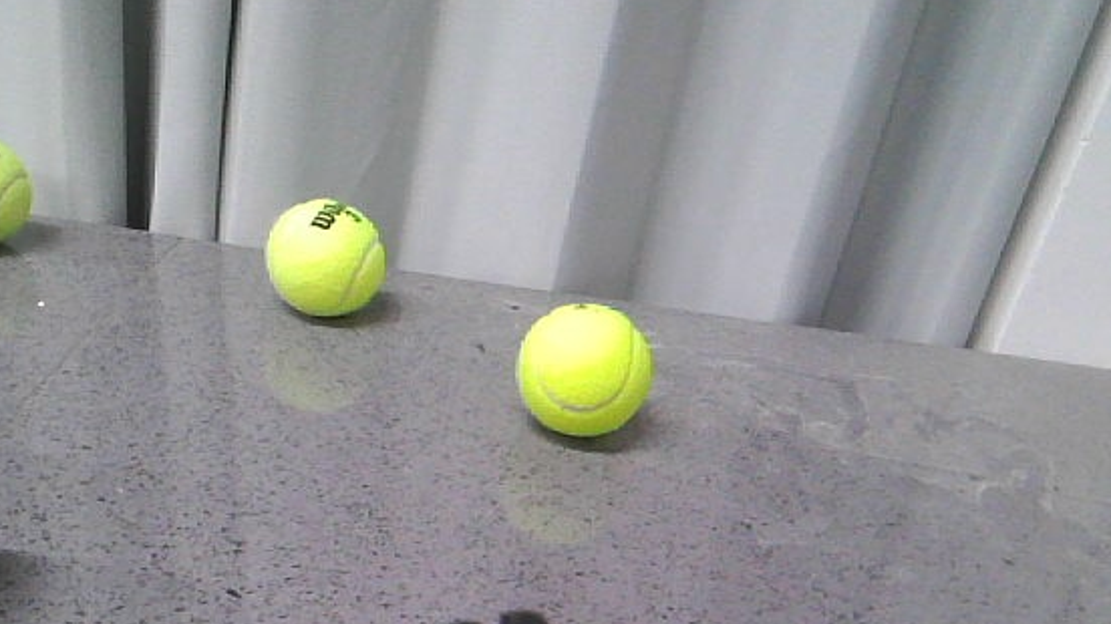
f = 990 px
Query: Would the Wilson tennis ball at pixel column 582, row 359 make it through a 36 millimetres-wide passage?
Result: No.
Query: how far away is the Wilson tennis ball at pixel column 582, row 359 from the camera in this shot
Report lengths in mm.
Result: Approx. 471 millimetres.
